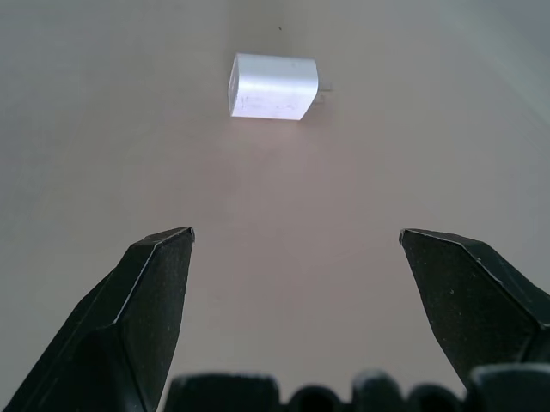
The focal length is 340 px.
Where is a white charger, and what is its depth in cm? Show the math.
Pixel: (272, 87)
Opposite edges: (229, 84), (318, 90)
Apparent size = sqrt((318 - 229)^2 + (90 - 84)^2) = 89 px
True size ≈ 5.5 cm
Distance = focal length * true size / apparent size = 340 * 5.5 / 89 = 21.0 cm
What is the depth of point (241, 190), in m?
0.202
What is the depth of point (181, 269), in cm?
9.2
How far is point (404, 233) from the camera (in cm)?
10.0
